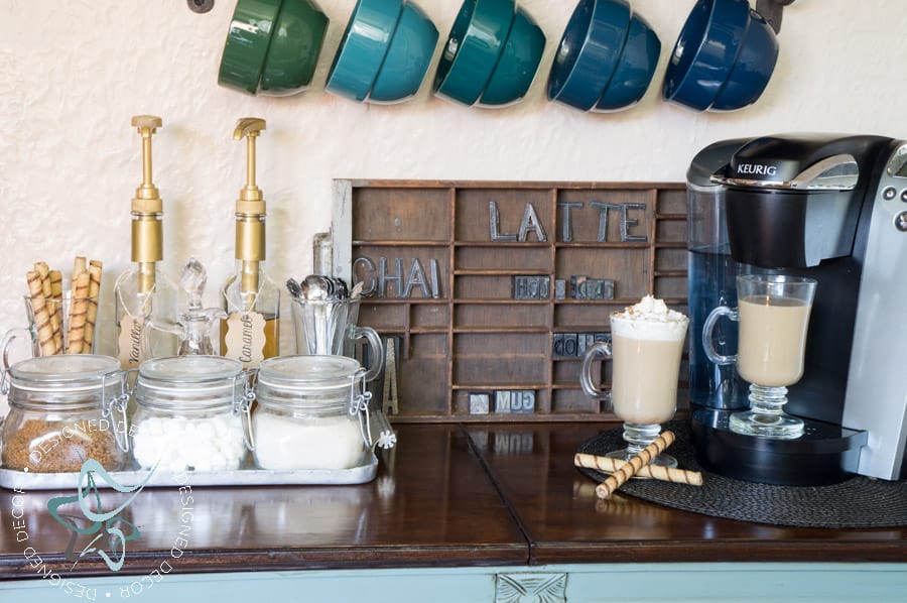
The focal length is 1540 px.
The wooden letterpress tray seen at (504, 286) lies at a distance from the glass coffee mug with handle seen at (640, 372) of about 0.24 m.
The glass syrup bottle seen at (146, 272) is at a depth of 1.53 m.
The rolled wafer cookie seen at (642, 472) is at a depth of 1.41 m.
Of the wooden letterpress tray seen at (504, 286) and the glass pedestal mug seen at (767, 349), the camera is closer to the glass pedestal mug.
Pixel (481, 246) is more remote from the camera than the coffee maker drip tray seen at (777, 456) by 0.22 m.
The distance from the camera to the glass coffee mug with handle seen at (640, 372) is 1.44 m.
